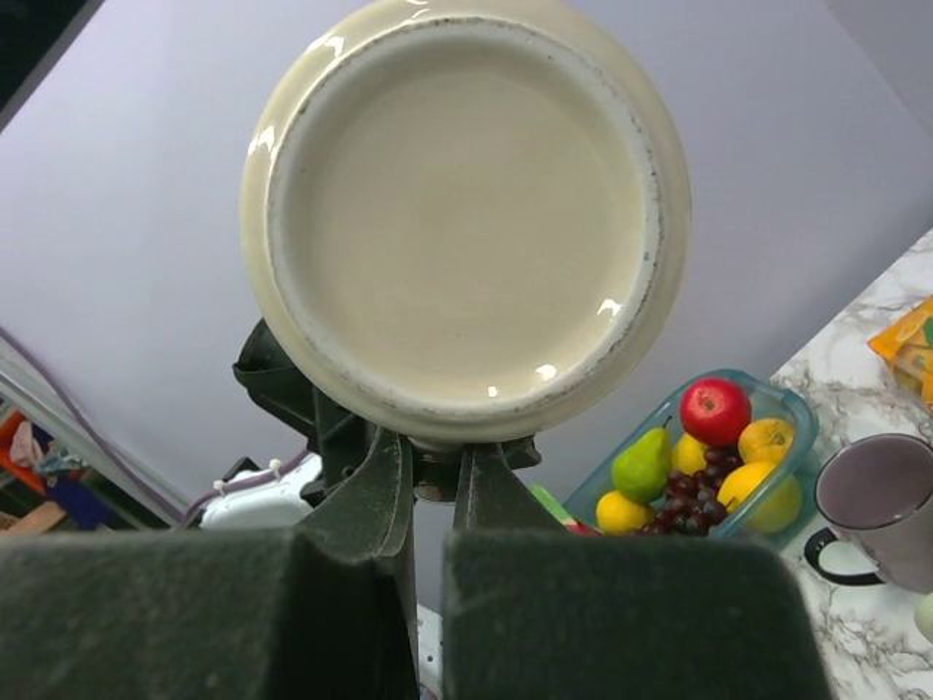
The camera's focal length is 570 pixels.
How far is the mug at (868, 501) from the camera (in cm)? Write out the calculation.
Physical size ≈ 12.1 cm
Opposite edges: (868, 438), (868, 585)
Size in the image = 585 − 438 = 147 px
Depth = focal length × physical size ÷ size in the image = 570 × 12.1 ÷ 147 = 46.9 cm
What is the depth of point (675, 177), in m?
0.10
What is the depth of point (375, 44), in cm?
9.6
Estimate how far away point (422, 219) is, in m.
0.11
